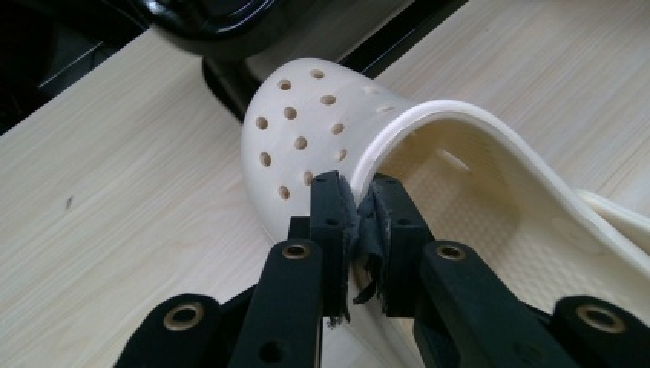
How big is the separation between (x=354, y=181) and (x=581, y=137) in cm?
16.8

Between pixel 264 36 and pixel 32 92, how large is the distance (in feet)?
5.423

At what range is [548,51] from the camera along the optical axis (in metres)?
0.235

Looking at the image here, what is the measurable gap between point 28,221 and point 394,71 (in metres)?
0.365

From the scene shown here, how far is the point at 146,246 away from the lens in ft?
0.832

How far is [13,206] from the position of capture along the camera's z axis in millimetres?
335

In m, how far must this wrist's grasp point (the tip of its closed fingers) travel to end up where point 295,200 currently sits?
0.055

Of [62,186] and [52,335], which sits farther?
[62,186]

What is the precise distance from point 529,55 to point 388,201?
21.9 cm

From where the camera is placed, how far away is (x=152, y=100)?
0.357m

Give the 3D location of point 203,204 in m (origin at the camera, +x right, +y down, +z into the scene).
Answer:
(-0.095, 0.016, 0.257)

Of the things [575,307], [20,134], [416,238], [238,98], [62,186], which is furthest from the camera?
[20,134]

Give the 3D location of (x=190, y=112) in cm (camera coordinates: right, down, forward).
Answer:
(-13.1, -7.0, 32.4)

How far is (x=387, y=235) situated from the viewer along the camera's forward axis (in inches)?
3.22

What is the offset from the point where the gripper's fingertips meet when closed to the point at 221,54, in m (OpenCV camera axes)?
(-0.066, -0.079, 0.068)

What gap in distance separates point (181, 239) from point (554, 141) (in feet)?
0.846

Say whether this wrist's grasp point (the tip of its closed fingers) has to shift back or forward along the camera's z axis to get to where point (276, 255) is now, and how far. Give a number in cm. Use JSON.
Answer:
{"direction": "back", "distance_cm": 4.2}

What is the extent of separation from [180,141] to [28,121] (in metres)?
0.274

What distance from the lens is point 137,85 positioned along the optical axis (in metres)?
0.385

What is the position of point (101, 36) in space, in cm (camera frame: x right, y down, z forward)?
(-117.1, -77.8, 173.0)

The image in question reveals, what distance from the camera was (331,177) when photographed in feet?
0.383

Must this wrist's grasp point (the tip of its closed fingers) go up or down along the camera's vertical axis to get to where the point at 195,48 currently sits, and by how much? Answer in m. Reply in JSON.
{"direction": "up", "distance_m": 0.082}

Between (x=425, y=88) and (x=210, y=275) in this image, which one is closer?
(x=210, y=275)

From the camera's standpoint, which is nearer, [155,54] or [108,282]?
[108,282]

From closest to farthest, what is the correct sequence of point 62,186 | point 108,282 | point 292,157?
point 292,157, point 108,282, point 62,186

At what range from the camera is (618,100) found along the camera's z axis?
0.656ft

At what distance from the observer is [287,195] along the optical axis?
171mm
